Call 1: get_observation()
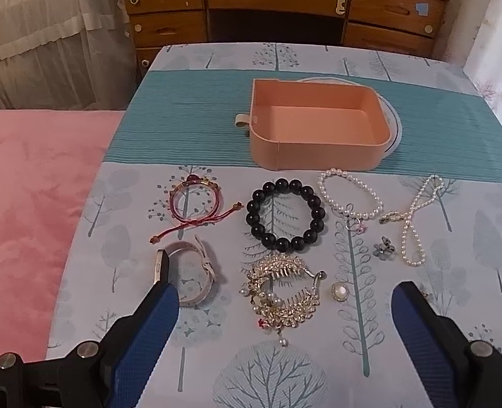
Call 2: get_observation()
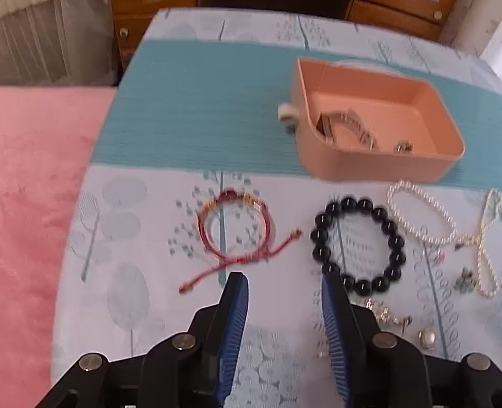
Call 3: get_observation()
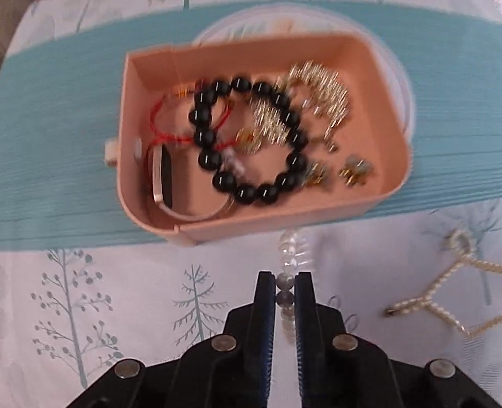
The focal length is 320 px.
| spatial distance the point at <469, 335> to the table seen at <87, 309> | 0.288 m |
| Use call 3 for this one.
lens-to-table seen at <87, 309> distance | 0.202 m |
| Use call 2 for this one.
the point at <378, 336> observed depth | 0.076 m |
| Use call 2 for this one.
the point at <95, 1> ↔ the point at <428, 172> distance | 1.203 m |
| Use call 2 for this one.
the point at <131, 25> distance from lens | 0.978 m |
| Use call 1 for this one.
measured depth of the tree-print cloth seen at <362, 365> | 0.253 m |
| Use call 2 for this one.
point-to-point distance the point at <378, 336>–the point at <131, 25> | 1.238 m |
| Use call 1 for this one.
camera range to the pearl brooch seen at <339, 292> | 0.294 m |
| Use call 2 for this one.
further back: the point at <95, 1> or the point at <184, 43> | the point at <95, 1> |
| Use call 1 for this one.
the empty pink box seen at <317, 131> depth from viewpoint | 0.429 m |
